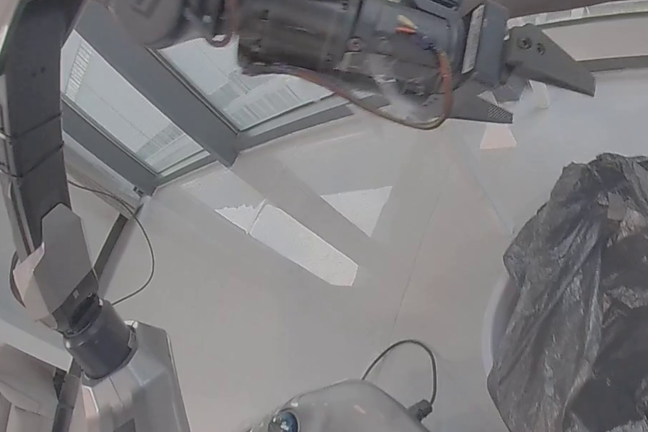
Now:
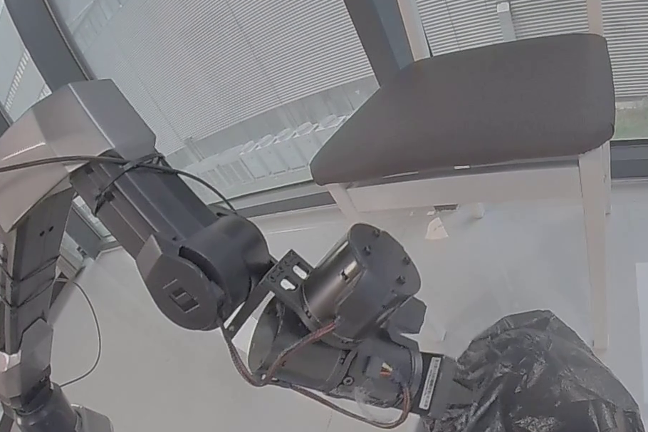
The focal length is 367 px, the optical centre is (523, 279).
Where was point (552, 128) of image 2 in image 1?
out of view
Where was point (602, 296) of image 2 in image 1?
out of view
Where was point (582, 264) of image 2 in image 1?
out of view
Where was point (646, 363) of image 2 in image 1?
out of view
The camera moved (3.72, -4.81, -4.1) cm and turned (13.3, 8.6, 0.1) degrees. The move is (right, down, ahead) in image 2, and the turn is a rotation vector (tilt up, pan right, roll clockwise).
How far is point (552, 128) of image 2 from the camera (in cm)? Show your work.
In image 1: out of view, so can't triangulate
Depth ≈ 34.6 cm
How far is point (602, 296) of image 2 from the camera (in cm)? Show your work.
In image 1: out of view, so can't triangulate
Depth ≈ 54.2 cm
